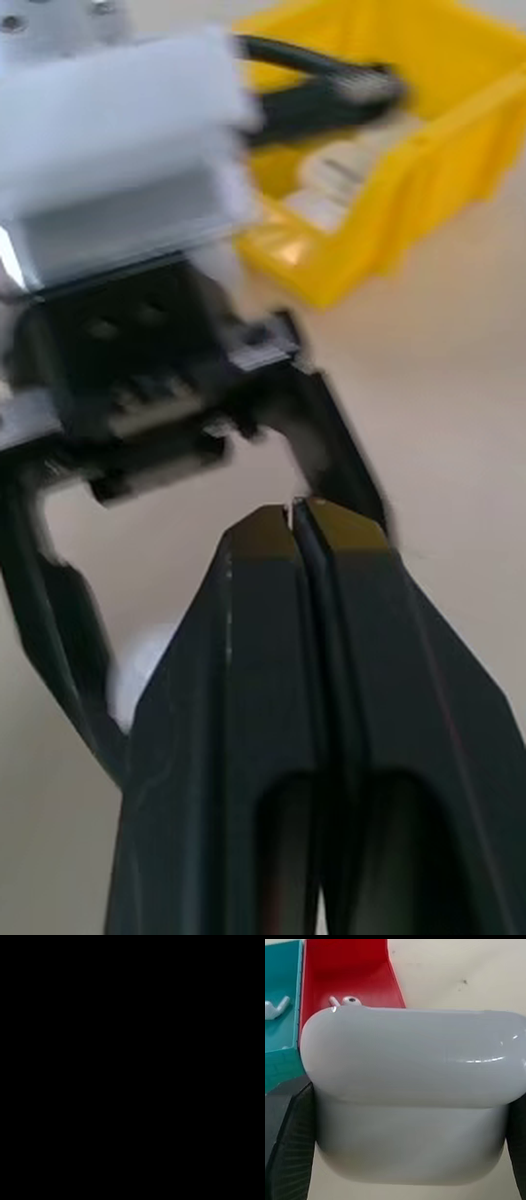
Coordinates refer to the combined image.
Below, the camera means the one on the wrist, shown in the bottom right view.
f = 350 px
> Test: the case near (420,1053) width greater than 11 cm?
no
